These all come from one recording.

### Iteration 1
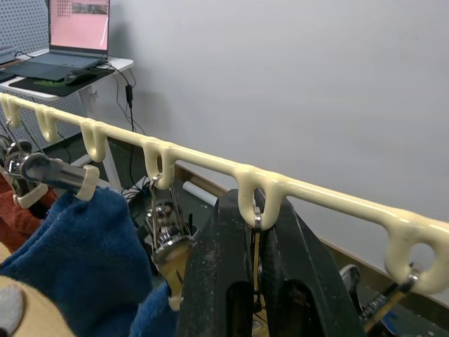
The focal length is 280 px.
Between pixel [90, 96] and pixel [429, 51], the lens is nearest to pixel [429, 51].
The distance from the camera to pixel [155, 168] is 10 cm.
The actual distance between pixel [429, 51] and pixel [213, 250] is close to 75 cm.

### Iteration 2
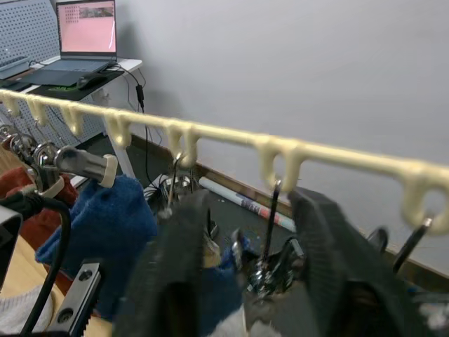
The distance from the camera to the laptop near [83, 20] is 110 cm.
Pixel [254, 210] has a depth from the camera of 115 cm.
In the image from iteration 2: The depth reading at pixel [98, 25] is 108 cm.
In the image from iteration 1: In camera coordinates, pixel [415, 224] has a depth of 7 cm.
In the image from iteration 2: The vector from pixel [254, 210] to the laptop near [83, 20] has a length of 105 cm.
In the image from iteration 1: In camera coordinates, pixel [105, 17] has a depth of 102 cm.
